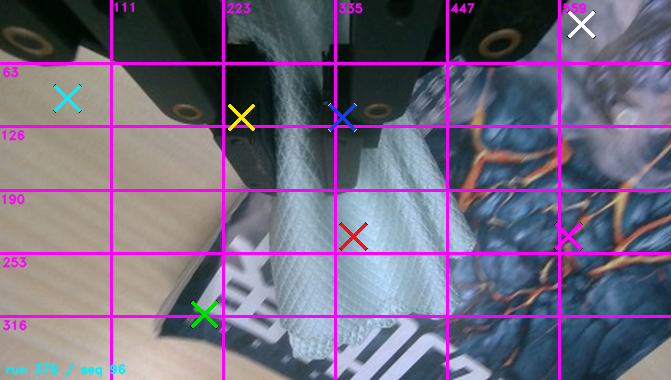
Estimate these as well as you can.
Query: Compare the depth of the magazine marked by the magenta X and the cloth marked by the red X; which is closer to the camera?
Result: cloth
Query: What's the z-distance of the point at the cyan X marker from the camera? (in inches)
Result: 4.6
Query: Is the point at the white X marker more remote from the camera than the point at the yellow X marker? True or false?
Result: true
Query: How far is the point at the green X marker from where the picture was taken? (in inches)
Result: 5.0
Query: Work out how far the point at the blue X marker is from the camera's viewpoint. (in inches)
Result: 2.8
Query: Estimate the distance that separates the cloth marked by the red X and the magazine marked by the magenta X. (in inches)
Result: 3.6
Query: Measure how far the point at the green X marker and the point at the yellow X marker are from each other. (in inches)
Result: 3.5
